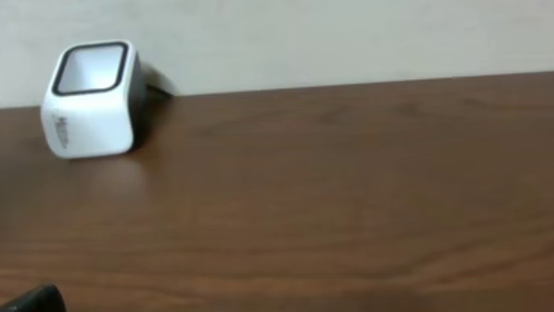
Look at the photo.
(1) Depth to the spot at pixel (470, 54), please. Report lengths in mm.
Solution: 593 mm.
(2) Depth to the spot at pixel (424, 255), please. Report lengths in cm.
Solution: 34.4 cm.
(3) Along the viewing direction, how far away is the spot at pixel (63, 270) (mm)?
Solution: 373 mm.
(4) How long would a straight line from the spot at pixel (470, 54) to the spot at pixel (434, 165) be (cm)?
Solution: 22.5 cm.
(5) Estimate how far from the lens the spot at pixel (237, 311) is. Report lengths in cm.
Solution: 32.0 cm.
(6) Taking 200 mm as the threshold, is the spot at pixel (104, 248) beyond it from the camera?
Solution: Yes.
